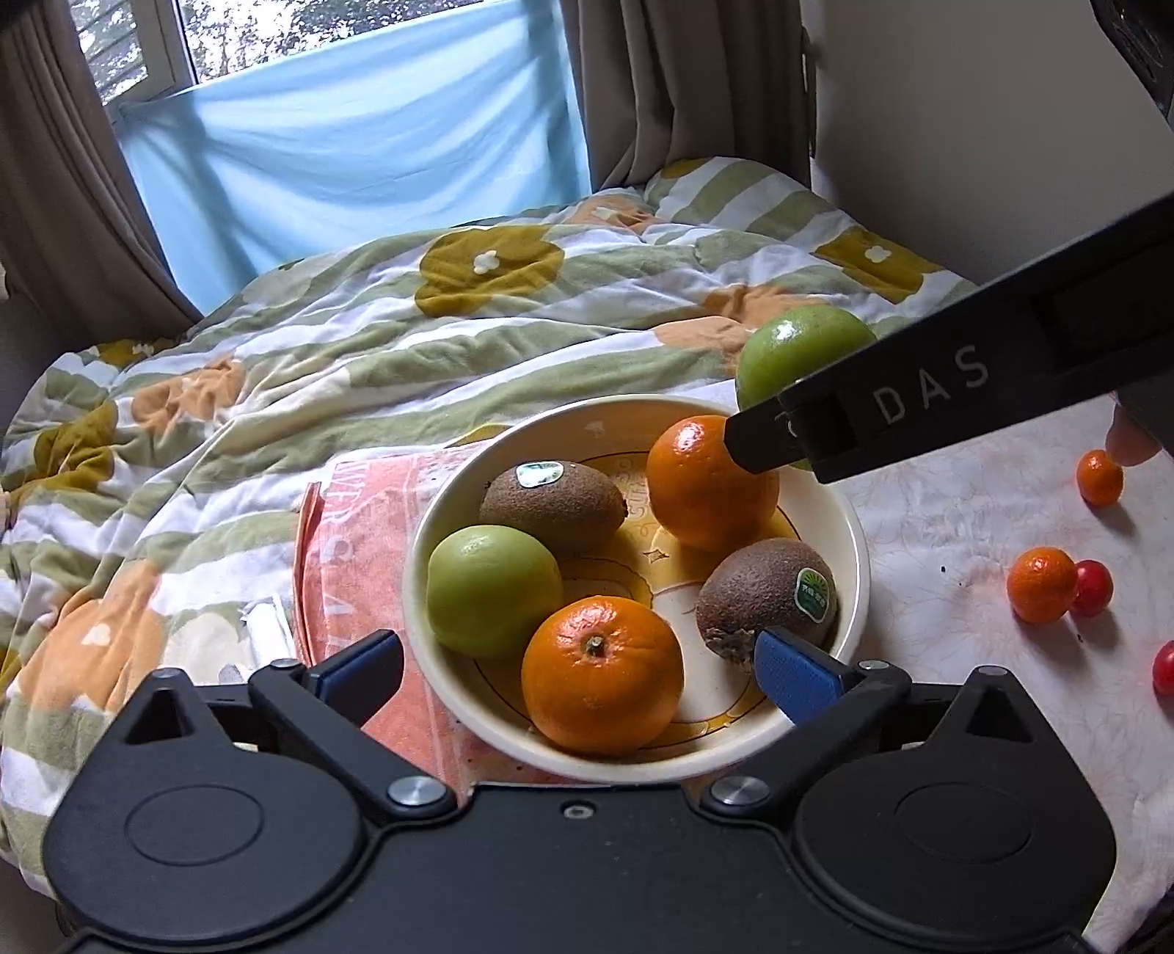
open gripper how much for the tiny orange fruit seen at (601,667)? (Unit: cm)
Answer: Approximately 5.6 cm.
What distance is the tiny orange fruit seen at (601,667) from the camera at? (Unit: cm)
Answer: Maybe 17.3 cm.
